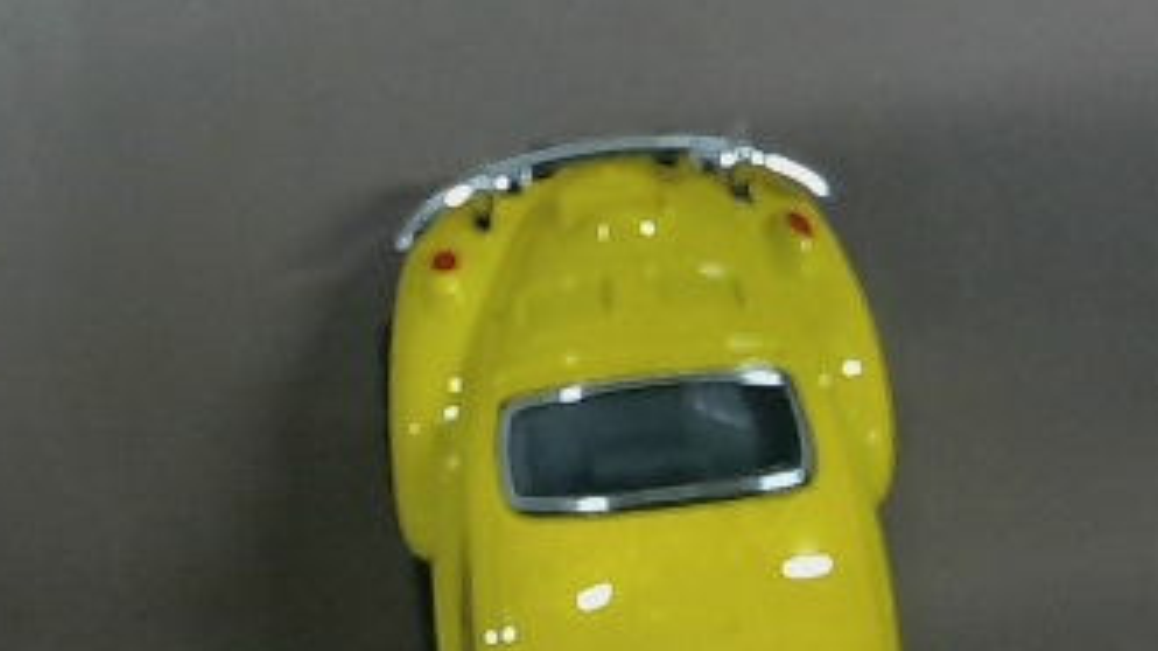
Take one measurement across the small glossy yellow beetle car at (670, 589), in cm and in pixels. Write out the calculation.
Actual size ≈ 4.0 cm
Edges: (436, 609), (886, 571)
Size in the image = √((886 - 436)² + (609 - 571)²) = 452 px
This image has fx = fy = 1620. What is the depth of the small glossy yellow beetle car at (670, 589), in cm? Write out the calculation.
Distance = focal length × actual size / size in the image = 1620 × 4.0 / 452 = 14.3 cm
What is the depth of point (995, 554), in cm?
17.3
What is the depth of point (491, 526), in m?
0.140
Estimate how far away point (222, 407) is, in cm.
17.1
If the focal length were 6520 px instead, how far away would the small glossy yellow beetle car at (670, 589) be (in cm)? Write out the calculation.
Distance = focal length × actual size / size in the image = 6520 × 4.0 / 452 = 57.7 cm
